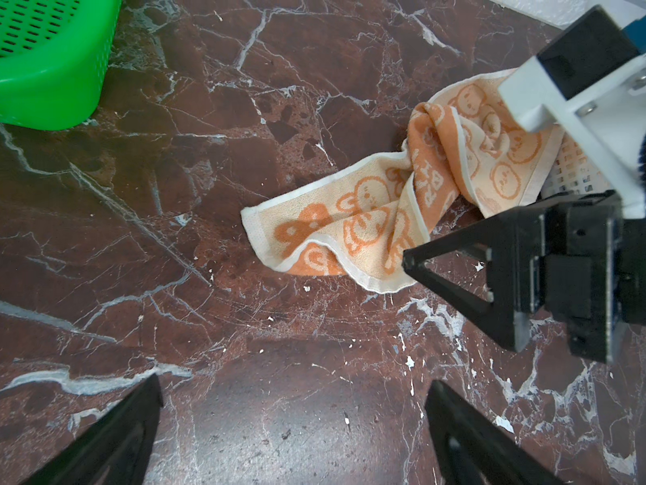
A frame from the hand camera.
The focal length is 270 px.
### Which horizontal direction in the frame leads the orange bunny towel near (340, 226) to the green basket near (7, 61)?
Left.

### If someone dragged the orange bunny towel near (340, 226) to the green basket near (7, 61), would that drag bring the object closer to the camera or farther from it?
Closer.

### With respect to the picture, does the green basket near (7, 61) head down or up to reach the orange bunny towel near (340, 226)?
Down.

